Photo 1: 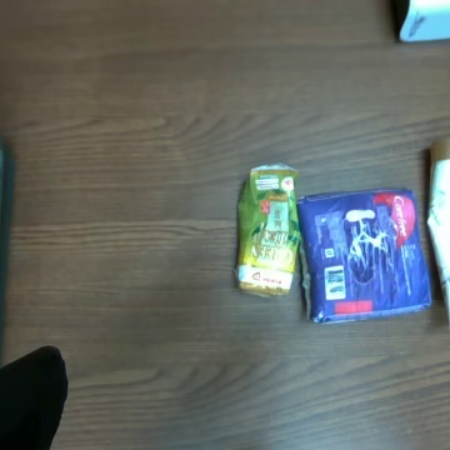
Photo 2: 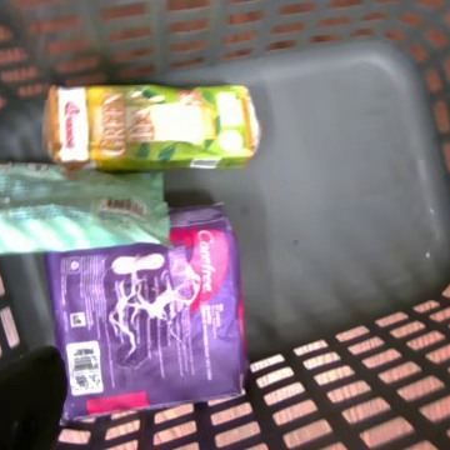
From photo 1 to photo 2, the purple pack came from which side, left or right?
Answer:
Right
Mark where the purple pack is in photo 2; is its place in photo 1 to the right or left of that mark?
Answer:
Right
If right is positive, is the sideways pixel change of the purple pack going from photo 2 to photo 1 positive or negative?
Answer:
Positive
